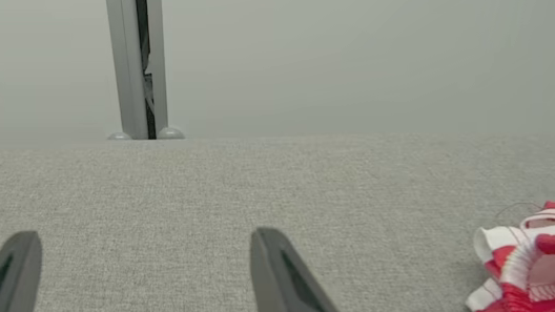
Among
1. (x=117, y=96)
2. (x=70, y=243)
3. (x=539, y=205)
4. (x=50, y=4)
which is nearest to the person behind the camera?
(x=70, y=243)

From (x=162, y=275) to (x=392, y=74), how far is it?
0.525 metres

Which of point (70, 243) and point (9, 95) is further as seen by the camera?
point (9, 95)

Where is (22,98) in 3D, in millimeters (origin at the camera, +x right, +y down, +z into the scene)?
(-339, -82, 649)

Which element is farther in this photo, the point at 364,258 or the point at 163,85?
the point at 163,85

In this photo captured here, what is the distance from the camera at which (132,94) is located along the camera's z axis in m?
0.679

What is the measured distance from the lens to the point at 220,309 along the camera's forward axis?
240 millimetres

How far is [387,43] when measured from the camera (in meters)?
0.699

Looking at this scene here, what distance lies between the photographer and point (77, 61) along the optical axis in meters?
0.642

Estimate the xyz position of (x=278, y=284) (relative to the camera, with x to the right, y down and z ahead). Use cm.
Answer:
(0.0, 2.2, 9.1)

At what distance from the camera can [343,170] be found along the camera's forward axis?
1.242 ft

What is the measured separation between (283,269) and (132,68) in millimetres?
613

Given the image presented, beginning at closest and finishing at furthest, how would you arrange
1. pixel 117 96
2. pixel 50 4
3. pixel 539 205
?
pixel 539 205 → pixel 50 4 → pixel 117 96

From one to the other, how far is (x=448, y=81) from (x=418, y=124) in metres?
0.063

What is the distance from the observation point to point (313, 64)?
699 mm

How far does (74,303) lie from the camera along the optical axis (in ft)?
0.758

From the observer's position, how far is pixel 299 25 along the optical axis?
675 mm

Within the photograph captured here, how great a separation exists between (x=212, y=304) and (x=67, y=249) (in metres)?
0.089

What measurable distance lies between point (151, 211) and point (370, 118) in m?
0.481

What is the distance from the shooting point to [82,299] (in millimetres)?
234

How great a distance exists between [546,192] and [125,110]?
1.607 ft

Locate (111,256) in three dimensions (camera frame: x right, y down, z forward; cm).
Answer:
(-8.7, 5.4, 26.4)
